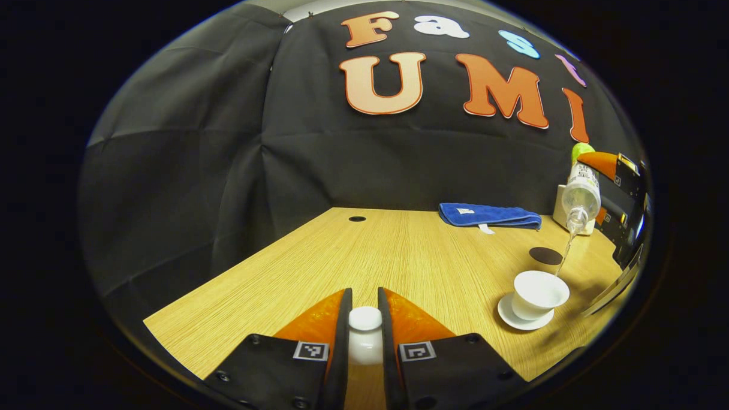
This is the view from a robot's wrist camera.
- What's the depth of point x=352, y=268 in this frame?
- 32.2 cm.
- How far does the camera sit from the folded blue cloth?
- 55.3 cm.
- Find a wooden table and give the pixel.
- x=368, y=255
